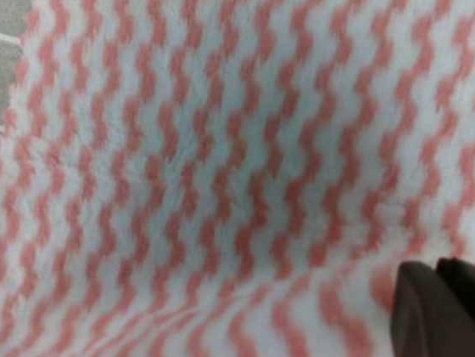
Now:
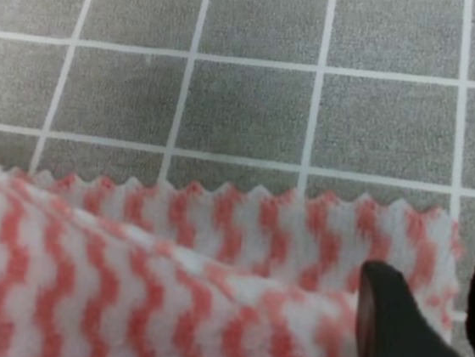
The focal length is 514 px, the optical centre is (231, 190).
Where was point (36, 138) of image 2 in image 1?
out of view
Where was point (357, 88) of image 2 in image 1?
out of view
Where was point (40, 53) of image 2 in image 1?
out of view
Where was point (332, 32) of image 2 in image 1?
out of view
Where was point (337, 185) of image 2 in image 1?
out of view
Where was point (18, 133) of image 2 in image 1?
out of view
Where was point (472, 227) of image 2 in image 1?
out of view
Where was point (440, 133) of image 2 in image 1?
out of view
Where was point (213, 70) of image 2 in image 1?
out of view
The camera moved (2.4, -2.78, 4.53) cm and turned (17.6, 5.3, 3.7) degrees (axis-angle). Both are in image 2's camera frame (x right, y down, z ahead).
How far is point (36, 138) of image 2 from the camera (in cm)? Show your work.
Same point in image 1: out of view, so can't triangulate
Depth ≈ 17.4 cm
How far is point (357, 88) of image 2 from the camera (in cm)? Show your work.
Same point in image 1: out of view, so can't triangulate
Depth ≈ 16.8 cm
